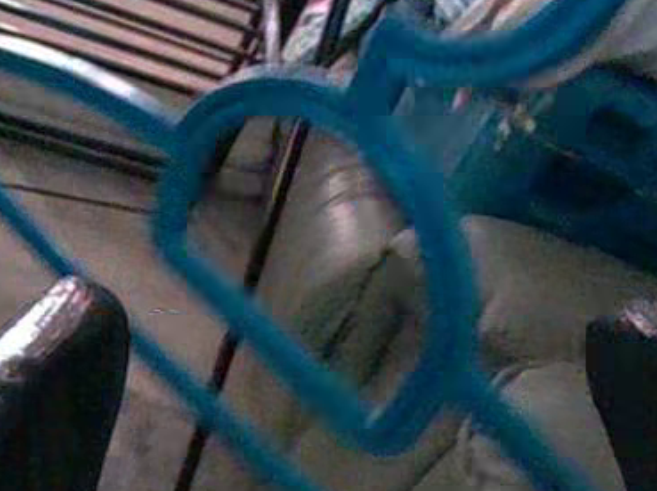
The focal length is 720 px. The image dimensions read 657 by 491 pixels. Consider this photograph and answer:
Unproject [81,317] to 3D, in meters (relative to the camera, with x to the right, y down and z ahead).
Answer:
(-0.030, 0.009, 0.086)

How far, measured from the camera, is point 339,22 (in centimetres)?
65.4

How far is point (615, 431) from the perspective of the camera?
0.316ft

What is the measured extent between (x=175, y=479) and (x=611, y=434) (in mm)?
878

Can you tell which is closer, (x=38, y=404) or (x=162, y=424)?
(x=38, y=404)

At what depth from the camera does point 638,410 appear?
91mm

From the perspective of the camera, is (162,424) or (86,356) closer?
(86,356)

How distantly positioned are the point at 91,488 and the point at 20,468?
24 millimetres

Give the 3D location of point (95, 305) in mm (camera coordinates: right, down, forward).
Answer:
(-30, 8, 90)

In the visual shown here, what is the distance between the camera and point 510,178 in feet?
2.131

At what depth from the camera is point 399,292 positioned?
0.637m

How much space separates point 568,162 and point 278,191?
264mm

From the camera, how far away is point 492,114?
0.661 m

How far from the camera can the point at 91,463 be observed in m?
0.087

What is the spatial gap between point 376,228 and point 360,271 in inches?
2.19

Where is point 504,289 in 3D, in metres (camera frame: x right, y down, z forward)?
(0.125, 0.031, 0.521)

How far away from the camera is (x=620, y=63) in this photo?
0.589m

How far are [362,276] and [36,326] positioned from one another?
0.611m

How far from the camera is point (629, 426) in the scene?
0.093m

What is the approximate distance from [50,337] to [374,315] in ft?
1.962
